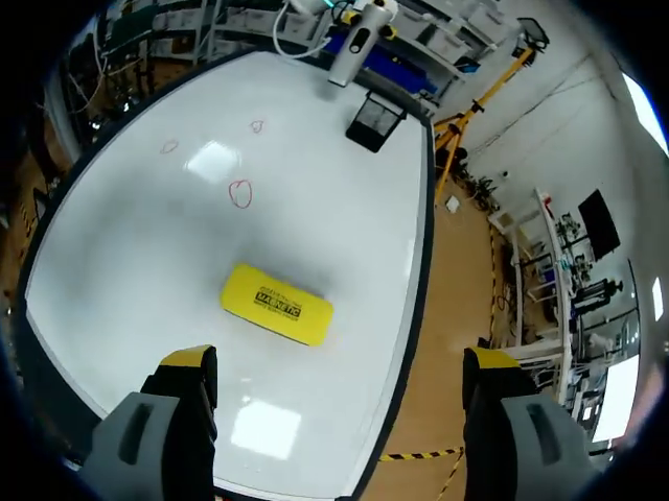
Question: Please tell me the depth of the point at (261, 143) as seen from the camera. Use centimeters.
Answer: around 29.5 centimeters

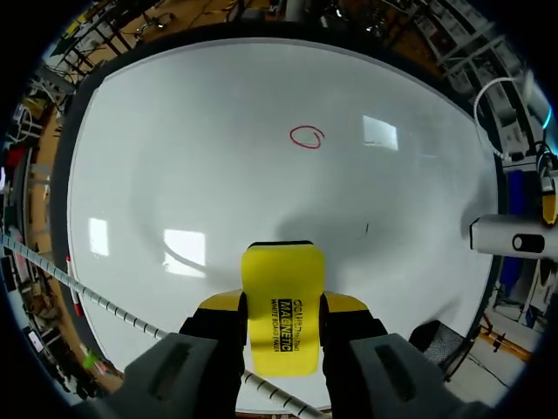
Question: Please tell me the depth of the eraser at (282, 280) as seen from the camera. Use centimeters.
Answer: around 9.3 centimeters

